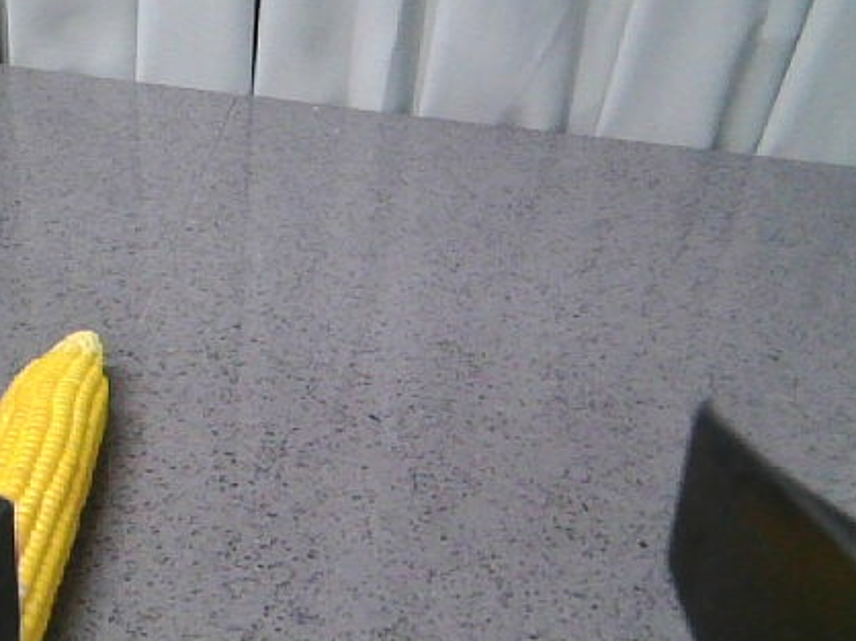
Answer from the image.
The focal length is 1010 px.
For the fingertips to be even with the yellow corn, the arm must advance 23 centimeters.
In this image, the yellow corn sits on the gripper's left.
